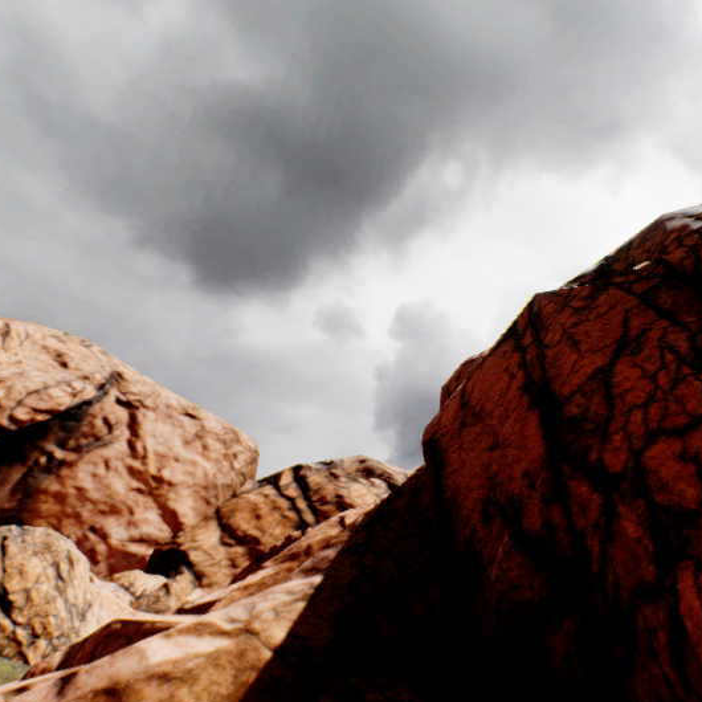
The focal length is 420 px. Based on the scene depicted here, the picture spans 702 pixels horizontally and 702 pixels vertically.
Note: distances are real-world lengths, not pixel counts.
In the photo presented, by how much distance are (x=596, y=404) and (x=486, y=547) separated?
13.4 ft

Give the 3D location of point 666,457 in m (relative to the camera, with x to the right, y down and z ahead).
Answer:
(4.99, 1.69, 6.51)

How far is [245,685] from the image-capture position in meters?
7.00

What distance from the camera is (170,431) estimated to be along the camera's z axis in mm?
37093

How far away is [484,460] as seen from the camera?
11.2 metres

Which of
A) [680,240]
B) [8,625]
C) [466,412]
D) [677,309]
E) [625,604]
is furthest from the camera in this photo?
[8,625]

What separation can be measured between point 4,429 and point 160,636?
28.6 metres

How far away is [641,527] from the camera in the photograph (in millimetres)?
6362

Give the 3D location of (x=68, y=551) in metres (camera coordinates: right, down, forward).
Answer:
(-14.29, 10.18, 22.02)

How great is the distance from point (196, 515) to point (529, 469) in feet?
106

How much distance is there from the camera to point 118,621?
13345 millimetres

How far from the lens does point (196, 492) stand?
35946 mm

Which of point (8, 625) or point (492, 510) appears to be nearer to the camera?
point (492, 510)

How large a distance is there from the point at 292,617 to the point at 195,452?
3223 centimetres

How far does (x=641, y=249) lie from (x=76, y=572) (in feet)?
91.4

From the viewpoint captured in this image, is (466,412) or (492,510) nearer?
(492,510)

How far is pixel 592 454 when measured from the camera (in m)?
7.92

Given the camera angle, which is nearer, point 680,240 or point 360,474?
point 680,240

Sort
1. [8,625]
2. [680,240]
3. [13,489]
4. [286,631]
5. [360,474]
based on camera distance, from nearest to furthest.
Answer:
1. [286,631]
2. [680,240]
3. [8,625]
4. [13,489]
5. [360,474]

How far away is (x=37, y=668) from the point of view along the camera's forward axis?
43.7ft

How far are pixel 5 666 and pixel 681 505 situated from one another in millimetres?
22273

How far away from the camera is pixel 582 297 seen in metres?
10.8

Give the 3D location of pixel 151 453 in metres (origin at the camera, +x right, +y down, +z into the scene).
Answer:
(-16.14, 8.37, 35.06)
